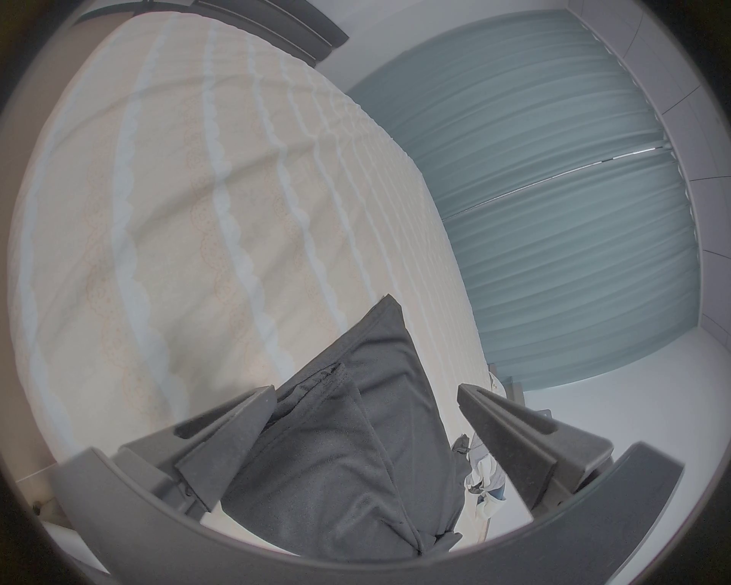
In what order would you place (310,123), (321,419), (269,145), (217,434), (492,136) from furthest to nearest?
(492,136), (310,123), (269,145), (321,419), (217,434)

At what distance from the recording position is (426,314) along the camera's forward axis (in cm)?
42.6

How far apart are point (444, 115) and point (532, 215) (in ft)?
3.39

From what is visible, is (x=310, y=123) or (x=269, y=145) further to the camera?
(x=310, y=123)

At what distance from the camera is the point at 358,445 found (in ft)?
0.54

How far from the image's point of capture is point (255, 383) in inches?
4.72

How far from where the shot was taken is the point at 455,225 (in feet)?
4.67

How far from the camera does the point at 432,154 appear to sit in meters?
1.34

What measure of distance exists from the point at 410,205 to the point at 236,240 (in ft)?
1.90

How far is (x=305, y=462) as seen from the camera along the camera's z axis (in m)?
0.12

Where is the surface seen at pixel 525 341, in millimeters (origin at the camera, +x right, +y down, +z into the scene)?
(1364, 416, 1374)

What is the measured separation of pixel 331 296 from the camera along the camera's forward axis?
20.6 cm

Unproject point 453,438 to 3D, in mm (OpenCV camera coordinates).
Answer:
(214, 352, 388)

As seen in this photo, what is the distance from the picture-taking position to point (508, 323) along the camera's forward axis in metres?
1.42

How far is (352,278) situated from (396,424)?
193 millimetres

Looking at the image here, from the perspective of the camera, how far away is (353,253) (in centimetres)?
25.9

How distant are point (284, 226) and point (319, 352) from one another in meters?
0.12

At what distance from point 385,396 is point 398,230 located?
0.33m

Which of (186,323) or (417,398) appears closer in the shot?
(186,323)

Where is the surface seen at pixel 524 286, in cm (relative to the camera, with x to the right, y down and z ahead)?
(123.4, -4.8, 128.0)

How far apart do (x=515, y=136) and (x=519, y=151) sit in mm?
124

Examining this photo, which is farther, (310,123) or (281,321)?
(310,123)

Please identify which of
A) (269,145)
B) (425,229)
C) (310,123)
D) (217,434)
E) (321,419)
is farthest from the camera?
(425,229)
